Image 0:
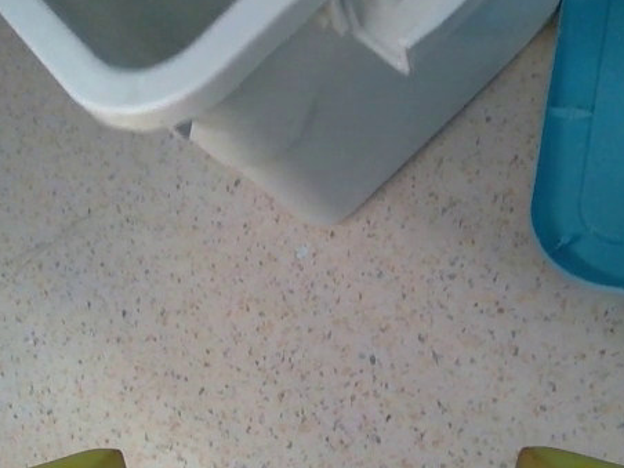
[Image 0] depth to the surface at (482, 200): 28.1 cm.
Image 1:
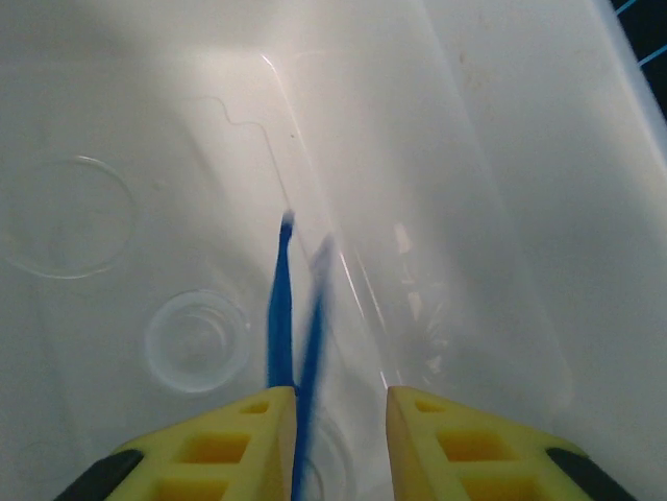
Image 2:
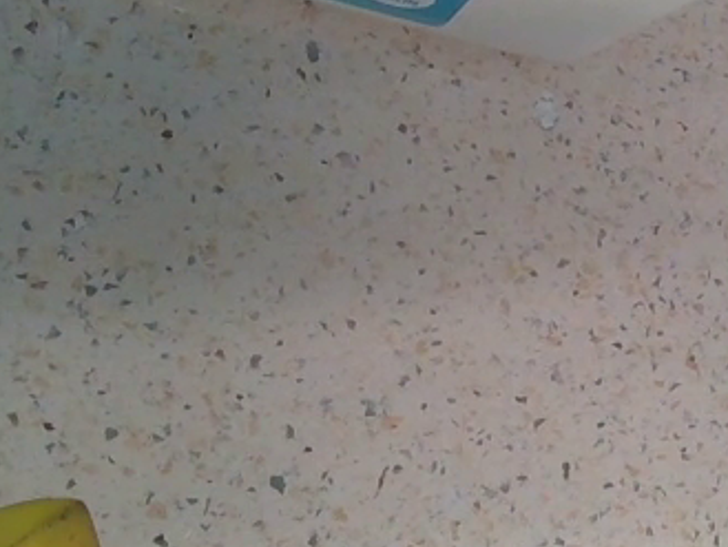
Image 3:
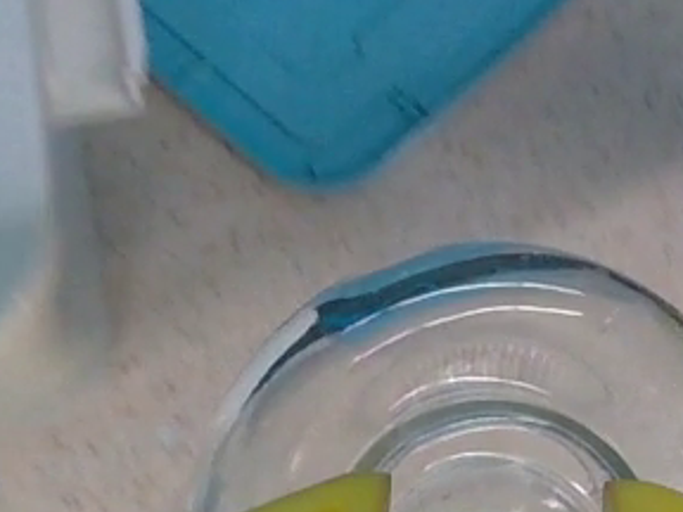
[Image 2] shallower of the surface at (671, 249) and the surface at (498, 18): The surface at (498, 18).
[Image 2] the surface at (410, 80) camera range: 22.2 cm.
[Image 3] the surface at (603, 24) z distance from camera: 42.6 cm.
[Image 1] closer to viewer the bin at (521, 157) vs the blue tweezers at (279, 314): The bin.
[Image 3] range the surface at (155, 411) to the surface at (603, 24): 26.4 cm.
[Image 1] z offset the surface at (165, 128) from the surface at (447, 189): 6.3 cm.
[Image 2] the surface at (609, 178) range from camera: 23.0 cm.
